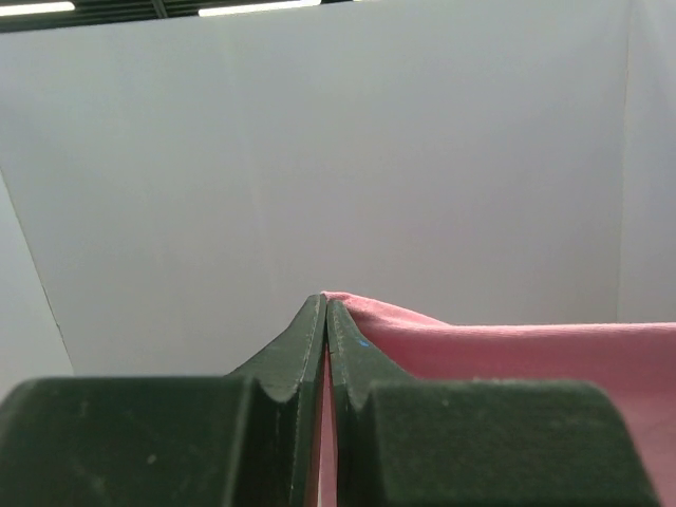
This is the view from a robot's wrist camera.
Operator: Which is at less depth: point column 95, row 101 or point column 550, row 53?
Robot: That's point column 95, row 101.
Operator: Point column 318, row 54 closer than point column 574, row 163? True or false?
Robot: true
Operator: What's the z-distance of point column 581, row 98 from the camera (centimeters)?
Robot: Looks like 87.0 centimeters.
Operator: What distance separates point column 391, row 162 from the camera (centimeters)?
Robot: Somewhere near 82.2 centimeters.
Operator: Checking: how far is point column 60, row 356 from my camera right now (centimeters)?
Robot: Estimated at 76.3 centimeters.
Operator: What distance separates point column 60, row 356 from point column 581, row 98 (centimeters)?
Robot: approx 116.5 centimeters
